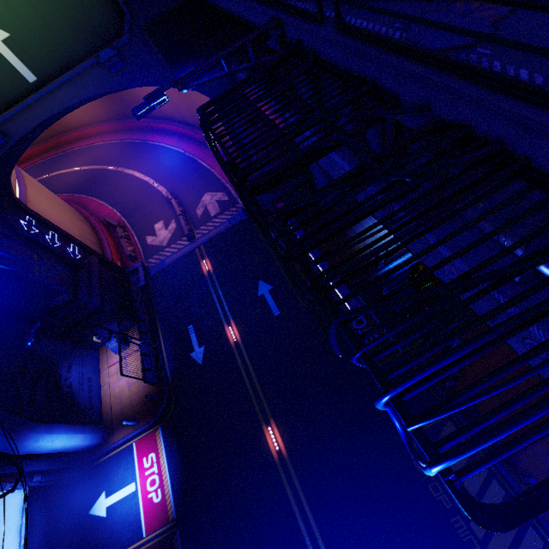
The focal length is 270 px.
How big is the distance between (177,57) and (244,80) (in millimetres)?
3244

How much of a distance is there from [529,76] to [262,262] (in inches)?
664

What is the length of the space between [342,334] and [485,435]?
1379cm

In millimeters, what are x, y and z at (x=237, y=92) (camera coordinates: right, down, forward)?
(-632, -3087, 4648)

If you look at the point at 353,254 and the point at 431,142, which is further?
the point at 431,142

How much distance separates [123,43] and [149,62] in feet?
4.19

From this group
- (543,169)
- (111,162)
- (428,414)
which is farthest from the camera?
(111,162)

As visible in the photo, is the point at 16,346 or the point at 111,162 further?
the point at 111,162

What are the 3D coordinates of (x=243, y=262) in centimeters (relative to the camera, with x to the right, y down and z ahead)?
(-225, -89, 1972)

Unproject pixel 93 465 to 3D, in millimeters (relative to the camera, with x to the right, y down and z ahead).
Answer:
(-10534, 11082, 15938)

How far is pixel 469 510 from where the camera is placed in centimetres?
155

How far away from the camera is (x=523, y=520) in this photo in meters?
1.47

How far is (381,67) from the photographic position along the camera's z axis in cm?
342

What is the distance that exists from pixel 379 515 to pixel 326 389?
5.06m

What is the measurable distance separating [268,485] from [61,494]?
11866mm

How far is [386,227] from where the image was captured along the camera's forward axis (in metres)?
2.56

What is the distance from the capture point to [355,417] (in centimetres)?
1295

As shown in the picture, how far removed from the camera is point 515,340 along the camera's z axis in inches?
169

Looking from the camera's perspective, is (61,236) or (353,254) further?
(61,236)

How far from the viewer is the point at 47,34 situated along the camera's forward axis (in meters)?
8.21

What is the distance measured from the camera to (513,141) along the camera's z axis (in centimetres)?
246

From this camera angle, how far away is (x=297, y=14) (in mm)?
4734

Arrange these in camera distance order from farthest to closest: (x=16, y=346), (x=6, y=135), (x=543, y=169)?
(x=16, y=346) > (x=6, y=135) > (x=543, y=169)
